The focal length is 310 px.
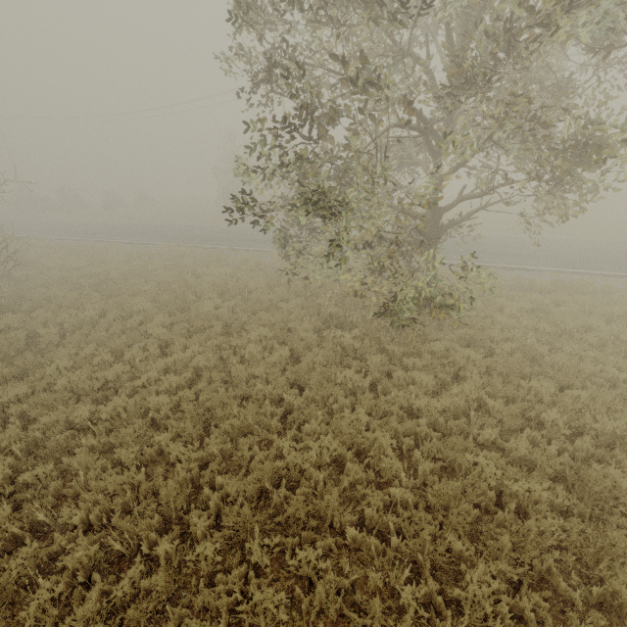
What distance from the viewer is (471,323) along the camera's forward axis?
9734mm

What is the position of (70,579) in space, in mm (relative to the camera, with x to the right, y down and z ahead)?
(-3222, 3520, 4148)

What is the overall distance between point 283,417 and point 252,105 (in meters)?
7.08

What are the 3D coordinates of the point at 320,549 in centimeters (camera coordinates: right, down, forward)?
(9, 304, 405)

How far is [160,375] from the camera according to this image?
8.08m

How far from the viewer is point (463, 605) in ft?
11.9

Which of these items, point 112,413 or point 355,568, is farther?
point 112,413

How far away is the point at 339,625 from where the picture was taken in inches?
147

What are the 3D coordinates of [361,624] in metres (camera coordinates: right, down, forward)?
(0.54, 3.48, 3.51)

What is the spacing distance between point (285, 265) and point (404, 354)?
8297mm

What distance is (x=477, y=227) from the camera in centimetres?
2370

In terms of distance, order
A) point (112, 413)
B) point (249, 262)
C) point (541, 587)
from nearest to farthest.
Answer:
point (541, 587) < point (112, 413) < point (249, 262)

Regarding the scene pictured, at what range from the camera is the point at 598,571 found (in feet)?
12.3

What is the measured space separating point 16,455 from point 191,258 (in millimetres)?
13690

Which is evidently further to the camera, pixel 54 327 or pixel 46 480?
pixel 54 327

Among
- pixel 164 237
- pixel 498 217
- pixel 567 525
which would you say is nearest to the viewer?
pixel 567 525

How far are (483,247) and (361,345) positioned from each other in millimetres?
12881

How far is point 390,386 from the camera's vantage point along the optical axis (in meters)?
7.20

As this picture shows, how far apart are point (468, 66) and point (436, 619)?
8075 mm

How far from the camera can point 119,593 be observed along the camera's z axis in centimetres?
370

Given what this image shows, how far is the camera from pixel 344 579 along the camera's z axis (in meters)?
3.92

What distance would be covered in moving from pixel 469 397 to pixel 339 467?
322cm
